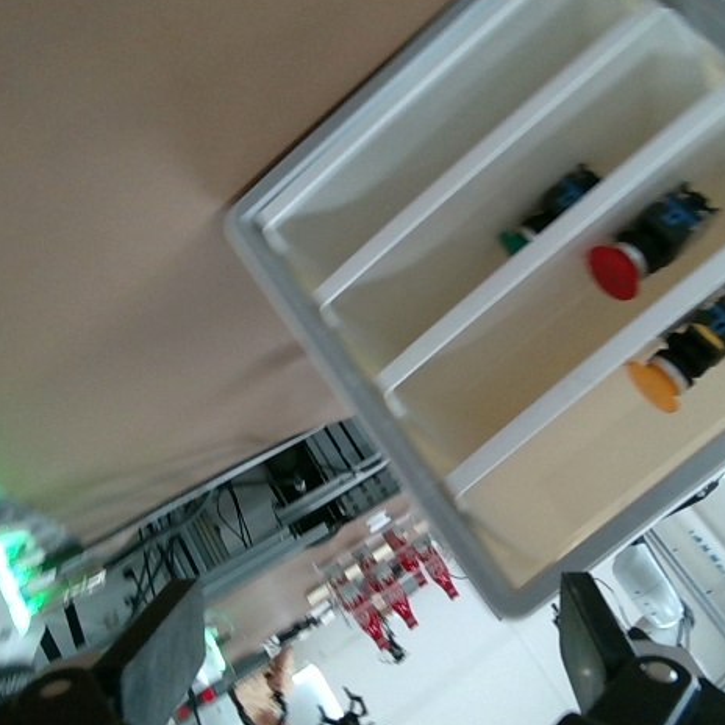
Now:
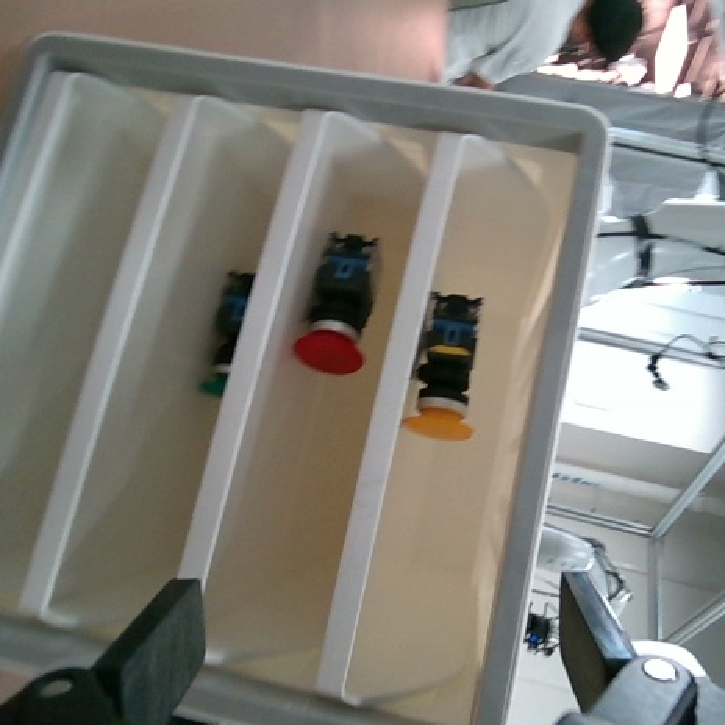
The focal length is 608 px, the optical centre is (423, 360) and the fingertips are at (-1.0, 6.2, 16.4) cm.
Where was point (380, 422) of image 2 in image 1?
[609, 350]
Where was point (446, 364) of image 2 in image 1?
[696, 345]
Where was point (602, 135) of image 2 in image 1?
out of view
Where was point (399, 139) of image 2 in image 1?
out of view
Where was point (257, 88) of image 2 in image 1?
[717, 25]
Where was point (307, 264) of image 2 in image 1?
[646, 194]
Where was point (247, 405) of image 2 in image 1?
[528, 270]
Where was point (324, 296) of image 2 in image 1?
[641, 227]
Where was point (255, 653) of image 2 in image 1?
[422, 431]
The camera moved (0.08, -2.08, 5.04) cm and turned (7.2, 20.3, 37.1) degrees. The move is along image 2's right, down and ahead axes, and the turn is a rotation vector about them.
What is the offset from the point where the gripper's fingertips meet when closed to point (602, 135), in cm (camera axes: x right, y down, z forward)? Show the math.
In image 1: out of view, so can't triangulate
Depth by eye ≈ 26.3 cm
Right of the camera = (x − centre x) × depth / focal length = (602 − 423) × 26.3 / 608 = 7.7 cm
Down from the camera = (y − centre y) × depth / focal length = (135 − 360) × 26.3 / 608 = -9.7 cm
Offset = (right, down, depth) − fingertips = (7.7, -9.7, 26.3) − (-1.0, 6.2, 16.4) = (8.7, -15.9, 9.9) cm
Would the fingertips close on that exact spot? no
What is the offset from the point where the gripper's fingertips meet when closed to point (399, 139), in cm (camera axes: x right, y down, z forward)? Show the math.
In image 1: out of view, so can't triangulate
Depth by eye ≈ 29.7 cm
Right of the camera = (x − centre x) × depth / focal length = (399 − 423) × 29.7 / 608 = -1.2 cm
Down from the camera = (y − centre y) × depth / focal length = (139 − 360) × 29.7 / 608 = -10.8 cm
Offset = (right, down, depth) − fingertips = (-1.2, -10.8, 29.7) − (-1.0, 6.2, 16.4) = (-0.2, -17.0, 13.3) cm
Would the fingertips close on that exact spot? no
